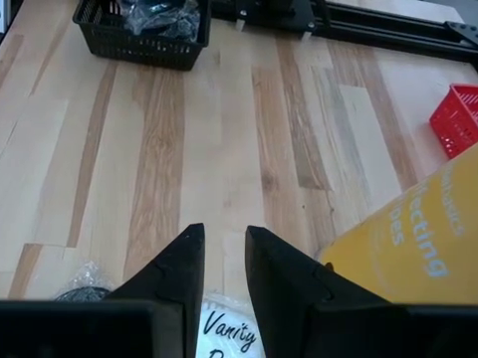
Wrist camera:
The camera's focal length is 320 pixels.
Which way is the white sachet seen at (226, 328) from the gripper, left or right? right
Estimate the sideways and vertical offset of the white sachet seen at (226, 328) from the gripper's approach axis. 0.5 in right, 5.5 in down
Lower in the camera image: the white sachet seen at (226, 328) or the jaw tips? The white sachet seen at (226, 328)
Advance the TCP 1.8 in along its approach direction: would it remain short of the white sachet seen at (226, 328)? Yes
